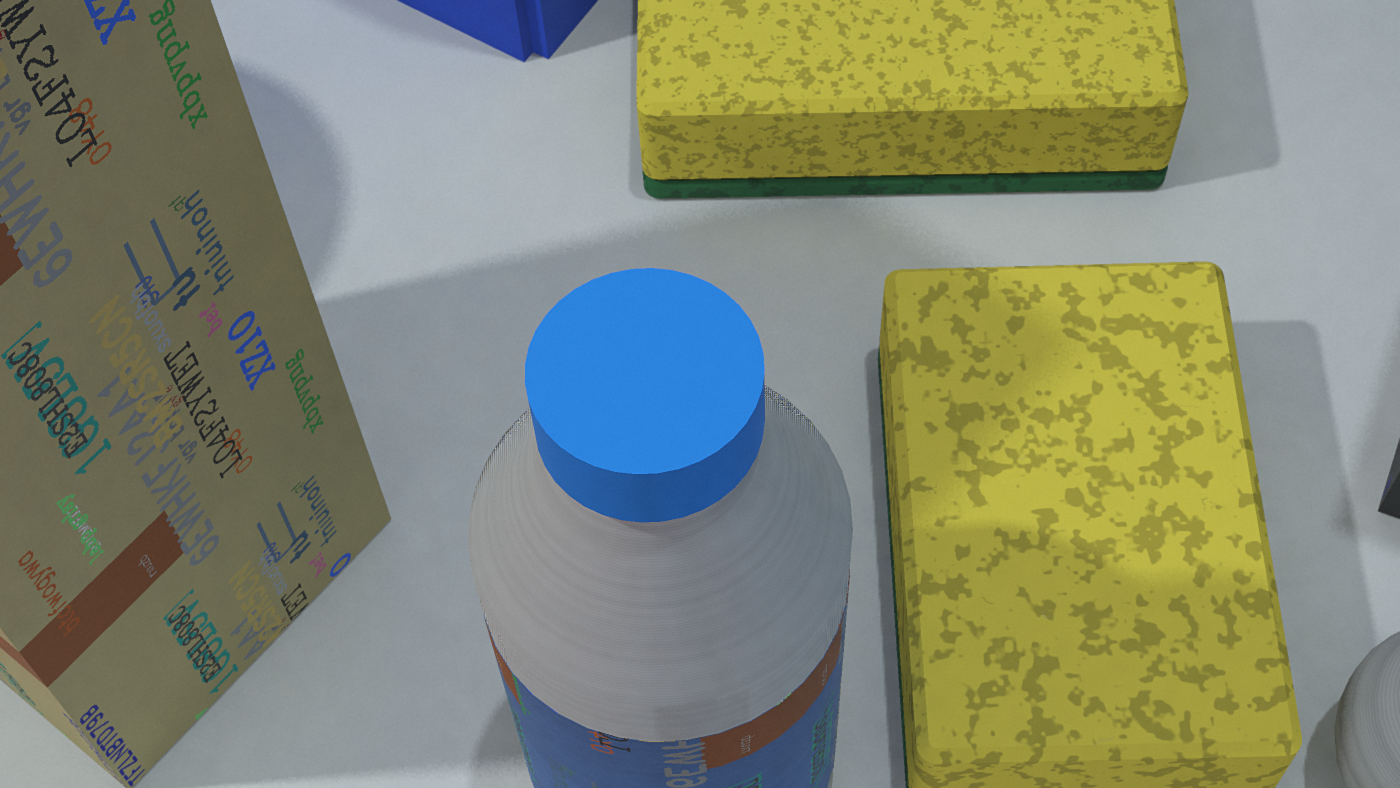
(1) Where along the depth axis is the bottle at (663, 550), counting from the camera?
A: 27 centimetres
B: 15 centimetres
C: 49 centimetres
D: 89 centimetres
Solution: A
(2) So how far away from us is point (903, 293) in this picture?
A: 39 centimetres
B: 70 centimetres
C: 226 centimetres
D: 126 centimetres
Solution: A
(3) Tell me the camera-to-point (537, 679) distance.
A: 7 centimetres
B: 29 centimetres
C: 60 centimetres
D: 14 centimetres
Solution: B
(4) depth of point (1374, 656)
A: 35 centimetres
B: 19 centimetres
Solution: A
